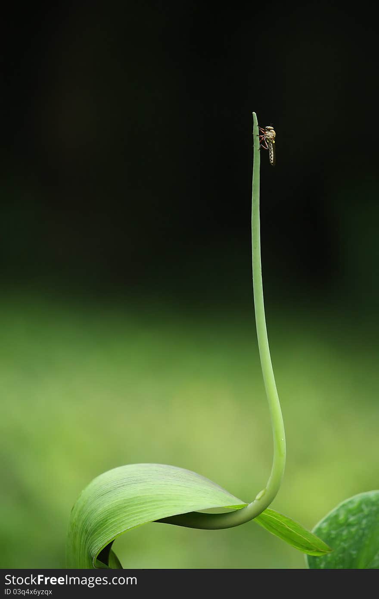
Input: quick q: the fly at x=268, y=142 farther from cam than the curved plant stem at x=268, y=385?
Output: yes
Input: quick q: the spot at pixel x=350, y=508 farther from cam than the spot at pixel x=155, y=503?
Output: yes
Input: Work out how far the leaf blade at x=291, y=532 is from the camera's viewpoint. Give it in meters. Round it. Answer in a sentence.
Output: The scene depth at the leaf blade at x=291, y=532 is 0.24 metres.
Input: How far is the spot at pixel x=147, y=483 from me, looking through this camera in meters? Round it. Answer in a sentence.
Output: The spot at pixel x=147, y=483 has a depth from the camera of 0.23 metres.
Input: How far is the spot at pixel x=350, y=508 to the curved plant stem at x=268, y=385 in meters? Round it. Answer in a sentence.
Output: The distance of the spot at pixel x=350, y=508 from the curved plant stem at x=268, y=385 is about 0.07 metres.
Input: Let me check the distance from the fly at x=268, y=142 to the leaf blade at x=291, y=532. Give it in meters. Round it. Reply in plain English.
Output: Straight-line distance, the fly at x=268, y=142 to the leaf blade at x=291, y=532: 0.12 metres.
